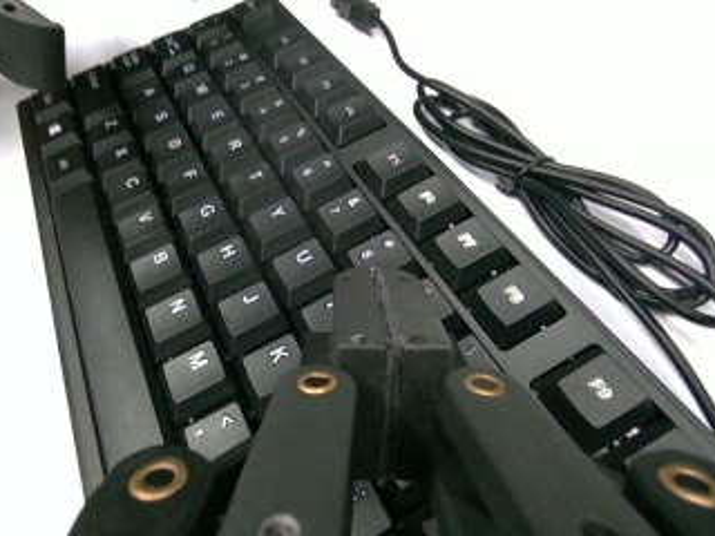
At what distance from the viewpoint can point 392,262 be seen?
13.2 centimetres

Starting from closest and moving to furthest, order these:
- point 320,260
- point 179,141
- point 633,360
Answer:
point 633,360 → point 320,260 → point 179,141

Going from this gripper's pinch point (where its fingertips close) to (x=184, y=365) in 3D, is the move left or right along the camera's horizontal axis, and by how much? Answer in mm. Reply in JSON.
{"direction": "left", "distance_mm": 46}

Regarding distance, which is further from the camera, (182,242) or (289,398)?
(182,242)

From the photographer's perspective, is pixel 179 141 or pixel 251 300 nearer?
pixel 251 300

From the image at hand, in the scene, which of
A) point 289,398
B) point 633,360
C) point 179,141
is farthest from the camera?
point 179,141

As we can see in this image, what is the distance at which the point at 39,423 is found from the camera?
13.6cm

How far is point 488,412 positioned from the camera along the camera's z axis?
0.064 m

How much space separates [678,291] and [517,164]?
5.8cm

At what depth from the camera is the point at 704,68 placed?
0.645 ft

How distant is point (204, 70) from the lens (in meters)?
0.196

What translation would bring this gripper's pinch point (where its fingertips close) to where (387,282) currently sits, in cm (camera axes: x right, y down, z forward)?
(0.5, -0.4, -1.8)

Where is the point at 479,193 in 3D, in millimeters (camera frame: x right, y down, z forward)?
(42, -26, 172)

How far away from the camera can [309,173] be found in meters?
0.155

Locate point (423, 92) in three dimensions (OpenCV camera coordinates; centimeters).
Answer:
(2.5, -6.7, 18.8)

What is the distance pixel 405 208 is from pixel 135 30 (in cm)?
20.7

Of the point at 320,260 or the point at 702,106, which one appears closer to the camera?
the point at 320,260

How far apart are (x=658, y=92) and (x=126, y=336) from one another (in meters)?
0.207

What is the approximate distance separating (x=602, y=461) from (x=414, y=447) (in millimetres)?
49

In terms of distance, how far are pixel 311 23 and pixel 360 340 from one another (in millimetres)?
218

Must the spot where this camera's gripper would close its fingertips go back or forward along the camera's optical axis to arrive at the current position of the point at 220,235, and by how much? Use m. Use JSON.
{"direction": "forward", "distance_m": 0.033}

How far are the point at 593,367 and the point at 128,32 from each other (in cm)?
27.1

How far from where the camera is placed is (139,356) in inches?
5.00

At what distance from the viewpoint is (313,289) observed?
132 millimetres

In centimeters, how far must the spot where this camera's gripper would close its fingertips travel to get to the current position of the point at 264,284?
3.4

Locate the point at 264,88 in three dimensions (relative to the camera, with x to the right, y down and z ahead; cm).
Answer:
(-3.5, -6.9, 18.3)

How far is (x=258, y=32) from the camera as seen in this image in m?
0.208
